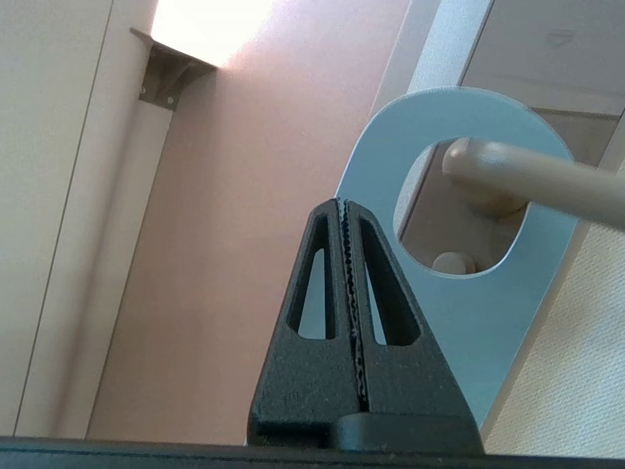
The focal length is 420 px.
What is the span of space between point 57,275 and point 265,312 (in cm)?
23.8

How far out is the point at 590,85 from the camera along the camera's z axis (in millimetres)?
169

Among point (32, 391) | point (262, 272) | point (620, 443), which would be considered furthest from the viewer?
point (32, 391)

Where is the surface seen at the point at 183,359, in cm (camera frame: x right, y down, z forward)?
(-13.5, 12.9, 42.9)

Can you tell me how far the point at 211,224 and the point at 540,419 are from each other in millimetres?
315

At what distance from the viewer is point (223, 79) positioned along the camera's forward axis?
1.337 feet

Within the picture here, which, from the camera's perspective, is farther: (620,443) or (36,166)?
(36,166)

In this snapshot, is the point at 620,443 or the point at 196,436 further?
the point at 196,436

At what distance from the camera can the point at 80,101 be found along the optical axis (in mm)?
366

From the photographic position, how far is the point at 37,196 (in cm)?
37.7

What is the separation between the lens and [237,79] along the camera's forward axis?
15.47 inches

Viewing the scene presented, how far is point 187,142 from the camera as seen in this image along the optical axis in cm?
44.7

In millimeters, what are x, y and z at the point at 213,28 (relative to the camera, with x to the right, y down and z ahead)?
(-101, -209, 421)

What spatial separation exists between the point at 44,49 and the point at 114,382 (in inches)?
15.42

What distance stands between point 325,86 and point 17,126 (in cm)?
26.0

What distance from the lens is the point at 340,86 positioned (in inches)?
12.22

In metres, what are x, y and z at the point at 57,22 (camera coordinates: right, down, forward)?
(-0.207, -0.172, 0.330)

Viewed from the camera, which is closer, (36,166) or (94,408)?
(36,166)

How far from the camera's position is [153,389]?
18.22 inches

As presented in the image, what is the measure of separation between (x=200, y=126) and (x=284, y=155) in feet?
0.45

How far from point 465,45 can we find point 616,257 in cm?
12.5

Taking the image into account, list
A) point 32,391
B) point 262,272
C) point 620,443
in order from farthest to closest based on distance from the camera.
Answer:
point 32,391
point 262,272
point 620,443

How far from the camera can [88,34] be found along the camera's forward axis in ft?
1.14
